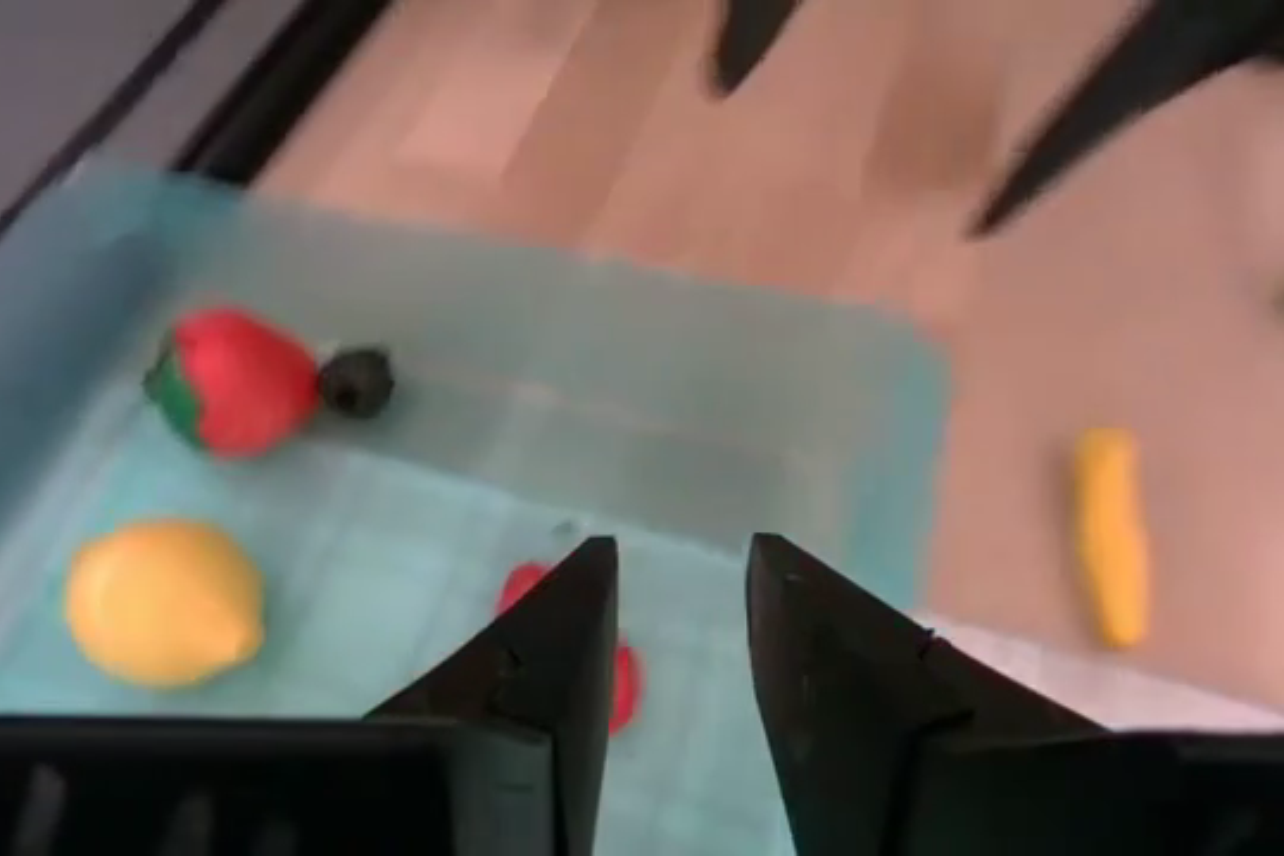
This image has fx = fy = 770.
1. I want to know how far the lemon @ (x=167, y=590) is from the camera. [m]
0.192 m.
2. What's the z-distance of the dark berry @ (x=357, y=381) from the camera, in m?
0.243 m.
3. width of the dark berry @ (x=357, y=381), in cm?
2.3 cm.
